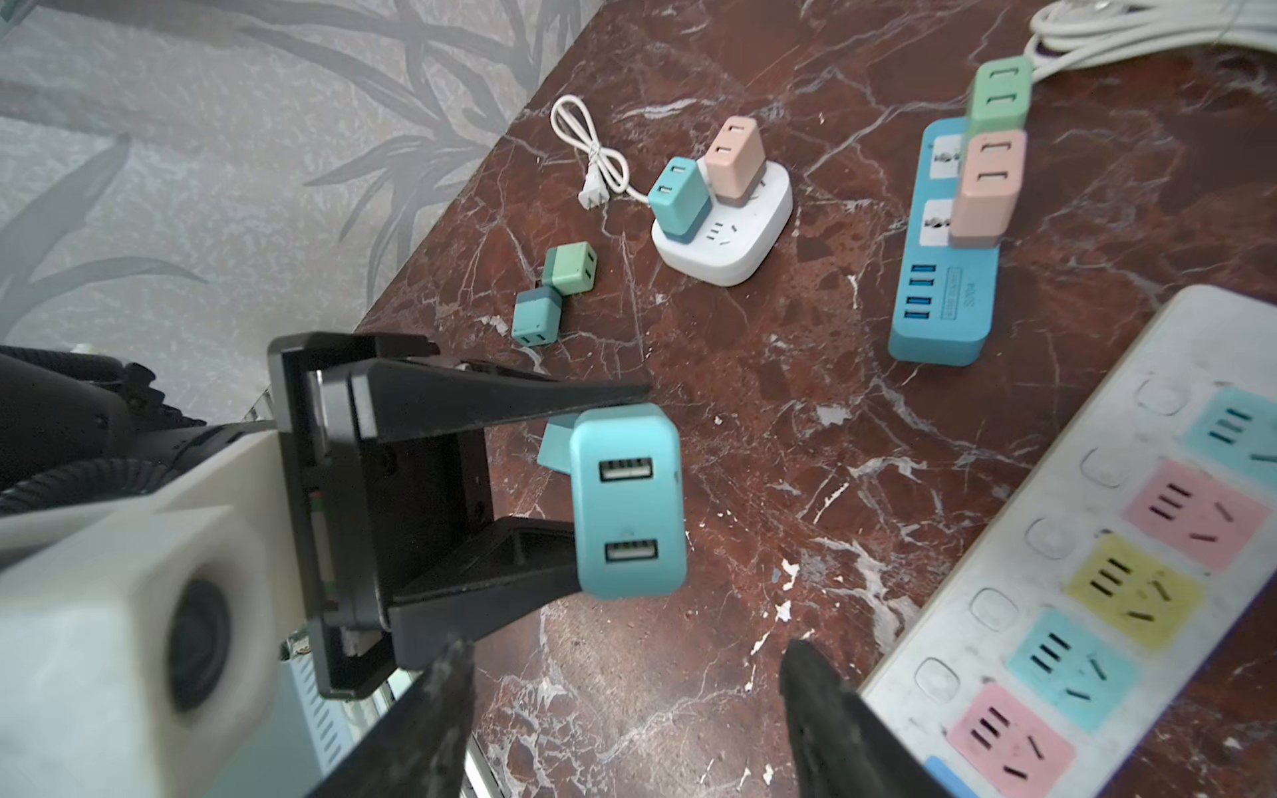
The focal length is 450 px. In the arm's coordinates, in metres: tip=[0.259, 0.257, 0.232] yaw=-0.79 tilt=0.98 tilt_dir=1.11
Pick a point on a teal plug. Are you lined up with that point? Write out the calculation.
Teal plug: at (627, 463)
Where the gripper would land if lowered straight down: (772, 638)
Gap right in the image ≈ 0.004 m
Gap up in the image ≈ 0.038 m
Image right, in the arm's axes = (cos(yaw), sin(yaw)) = (cos(-0.79), sin(-0.79)) = (0.704, -0.710)
Image up, in the arm's axes = (-sin(yaw), cos(yaw)) = (0.710, 0.704)
Move = gap right × image right + gap up × image up = 0.004 × (0.704, -0.710) + 0.038 × (0.710, 0.704) = (0.030, 0.024) m
Goal = tip + move = (0.259, 0.257) + (0.030, 0.024) = (0.289, 0.281) m
Distance to move = √(0.030² + 0.024²) = 0.038 m
Lined up (within 0.02 m)? 0.038 ≥ 0.02, so no
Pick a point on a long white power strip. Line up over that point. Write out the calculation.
Long white power strip: at (1124, 558)
Where the gripper would land if lowered straight down: (772, 638)
Gap right in the image ≈ 0.163 m
Gap up in the image ≈ 0.031 m
Image right, in the arm's axes = (cos(yaw), sin(yaw)) = (cos(-0.79), sin(-0.79)) = (0.704, -0.710)
Image up, in the arm's axes = (-sin(yaw), cos(yaw)) = (0.710, 0.704)
Move = gap right × image right + gap up × image up = 0.163 × (0.704, -0.710) + 0.031 × (0.710, 0.704) = (0.137, -0.094) m
Goal = tip + move = (0.259, 0.257) + (0.137, -0.094) = (0.396, 0.163) m
Distance to move = √(0.137² + (-0.094)²) = 0.166 m
Already lined up (within 0.02 m)? 0.166 ≥ 0.02, so no
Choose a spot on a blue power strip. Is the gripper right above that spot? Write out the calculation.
Blue power strip: at (942, 320)
Where the gripper would land if lowered straight down: (772, 638)
Gap right in the image ≈ 0.126 m
Gap up in the image ≈ 0.161 m
Image right, in the arm's axes = (cos(yaw), sin(yaw)) = (cos(-0.79), sin(-0.79)) = (0.704, -0.710)
Image up, in the arm's axes = (-sin(yaw), cos(yaw)) = (0.710, 0.704)
Move = gap right × image right + gap up × image up = 0.126 × (0.704, -0.710) + 0.161 × (0.710, 0.704) = (0.203, 0.024) m
Goal = tip + move = (0.259, 0.257) + (0.203, 0.024) = (0.462, 0.281) m
Distance to move = √(0.203² + 0.024²) = 0.204 m
Lined up (within 0.02 m)? 0.204 ≥ 0.02, so no
